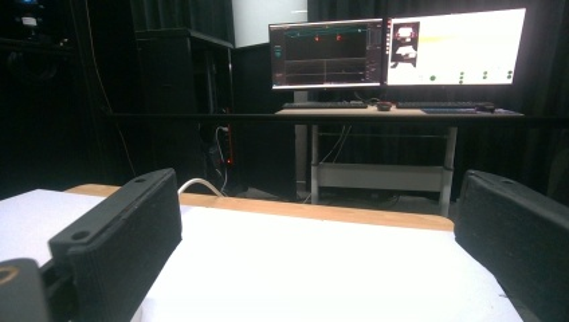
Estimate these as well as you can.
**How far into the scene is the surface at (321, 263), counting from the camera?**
348 mm

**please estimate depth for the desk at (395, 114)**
1227 mm

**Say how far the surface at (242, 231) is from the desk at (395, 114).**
1003 mm

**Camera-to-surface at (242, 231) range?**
429 mm

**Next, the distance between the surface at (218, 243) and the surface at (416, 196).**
2174 mm

